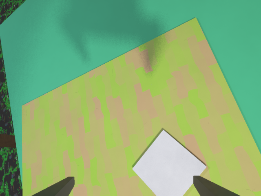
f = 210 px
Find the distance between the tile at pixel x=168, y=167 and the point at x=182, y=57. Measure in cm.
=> Somewhere around 18 cm.
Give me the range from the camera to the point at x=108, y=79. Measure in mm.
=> About 397 mm.
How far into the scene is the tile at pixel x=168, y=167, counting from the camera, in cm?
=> 30 cm.
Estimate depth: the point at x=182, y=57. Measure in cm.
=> About 34 cm from the camera.
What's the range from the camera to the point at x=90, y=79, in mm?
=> Close to 417 mm.
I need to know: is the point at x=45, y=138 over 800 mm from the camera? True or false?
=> False
